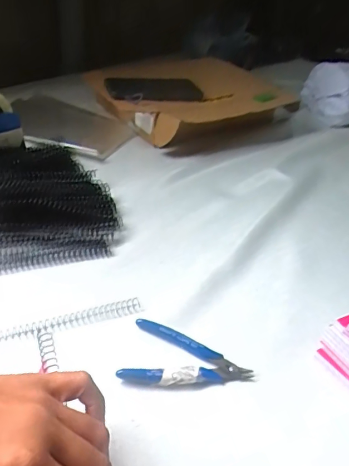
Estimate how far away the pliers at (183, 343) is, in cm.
40.4
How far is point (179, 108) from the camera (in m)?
0.80
